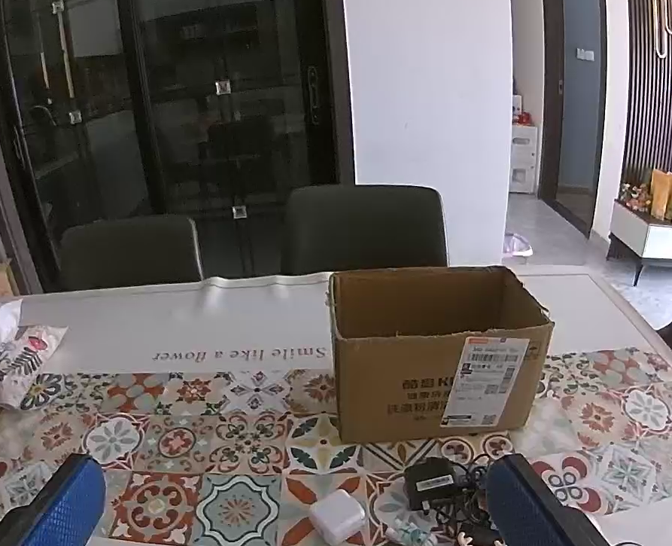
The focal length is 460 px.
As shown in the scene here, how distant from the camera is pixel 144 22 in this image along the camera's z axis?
1.478 metres

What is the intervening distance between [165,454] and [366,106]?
1368 millimetres

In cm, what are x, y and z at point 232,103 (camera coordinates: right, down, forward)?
(-37.7, -65.1, 164.9)

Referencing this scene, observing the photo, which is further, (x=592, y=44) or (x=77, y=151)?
(x=592, y=44)

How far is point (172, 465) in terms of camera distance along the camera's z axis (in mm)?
488

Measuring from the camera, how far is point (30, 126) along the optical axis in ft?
5.425

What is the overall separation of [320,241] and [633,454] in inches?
30.95

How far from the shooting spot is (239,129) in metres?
1.696

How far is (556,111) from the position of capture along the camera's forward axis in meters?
3.391

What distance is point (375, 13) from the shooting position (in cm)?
141.3

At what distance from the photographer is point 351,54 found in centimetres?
147.6

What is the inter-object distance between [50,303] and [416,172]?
4.251 ft

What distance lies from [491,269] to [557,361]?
0.666 feet

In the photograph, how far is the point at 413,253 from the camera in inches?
41.57

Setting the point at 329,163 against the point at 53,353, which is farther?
the point at 329,163

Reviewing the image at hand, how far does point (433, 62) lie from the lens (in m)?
1.494

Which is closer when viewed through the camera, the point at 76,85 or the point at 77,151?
the point at 76,85

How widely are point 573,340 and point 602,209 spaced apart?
2495 millimetres

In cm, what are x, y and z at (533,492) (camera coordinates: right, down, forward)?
(4.4, 4.6, 8.7)

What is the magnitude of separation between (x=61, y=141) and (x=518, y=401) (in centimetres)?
197.9

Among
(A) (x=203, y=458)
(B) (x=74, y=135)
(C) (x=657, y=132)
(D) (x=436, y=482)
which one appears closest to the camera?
(D) (x=436, y=482)

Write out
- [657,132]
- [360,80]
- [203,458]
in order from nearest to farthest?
[203,458]
[360,80]
[657,132]

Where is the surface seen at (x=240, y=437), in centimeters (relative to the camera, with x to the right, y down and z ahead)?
(-11.6, 20.1, 53.2)
